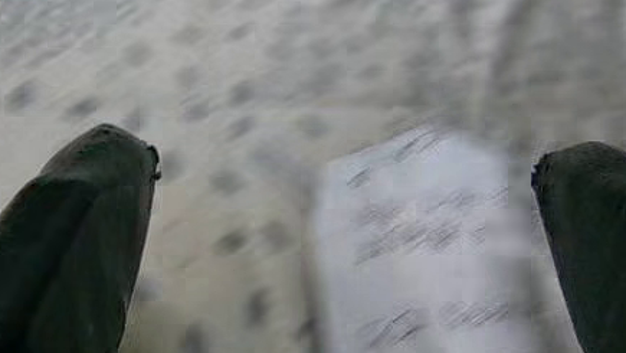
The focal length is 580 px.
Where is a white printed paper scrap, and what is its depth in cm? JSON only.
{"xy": [433, 347], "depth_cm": 11.0}
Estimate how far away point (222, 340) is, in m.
0.13
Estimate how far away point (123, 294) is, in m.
0.09
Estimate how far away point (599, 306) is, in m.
0.08
